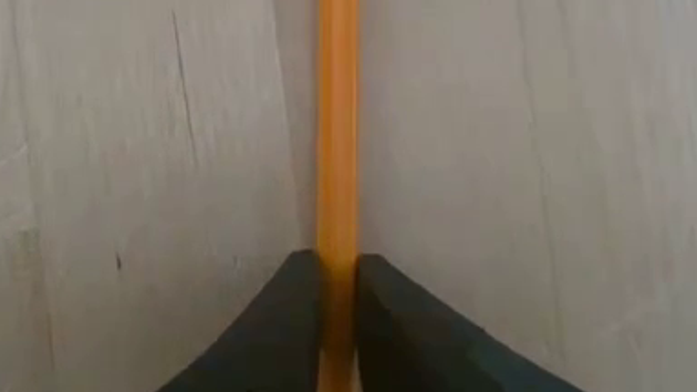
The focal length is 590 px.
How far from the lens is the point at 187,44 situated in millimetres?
90

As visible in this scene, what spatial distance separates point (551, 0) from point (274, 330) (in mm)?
70

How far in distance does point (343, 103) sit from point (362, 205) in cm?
1.6

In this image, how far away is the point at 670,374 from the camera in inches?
4.13

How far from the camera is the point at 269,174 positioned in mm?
90

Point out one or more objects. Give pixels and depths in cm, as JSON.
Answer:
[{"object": "orange pencil", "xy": [334, 92], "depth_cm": 9.2}]

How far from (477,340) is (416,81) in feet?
0.136

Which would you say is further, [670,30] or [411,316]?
[670,30]

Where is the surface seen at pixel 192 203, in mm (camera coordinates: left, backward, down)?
(24, -89, 1)

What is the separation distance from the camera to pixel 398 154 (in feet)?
0.313

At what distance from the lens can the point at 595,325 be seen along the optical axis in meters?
0.102

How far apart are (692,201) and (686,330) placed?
0.022 m

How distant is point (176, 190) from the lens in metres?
0.089

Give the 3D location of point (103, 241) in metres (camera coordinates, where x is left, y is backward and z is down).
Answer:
(0.038, -0.087, 0.007)

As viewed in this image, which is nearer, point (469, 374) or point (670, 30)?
point (469, 374)

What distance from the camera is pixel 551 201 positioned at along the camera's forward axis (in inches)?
3.99

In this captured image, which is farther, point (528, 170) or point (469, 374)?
point (528, 170)

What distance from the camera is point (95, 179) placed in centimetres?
8.7
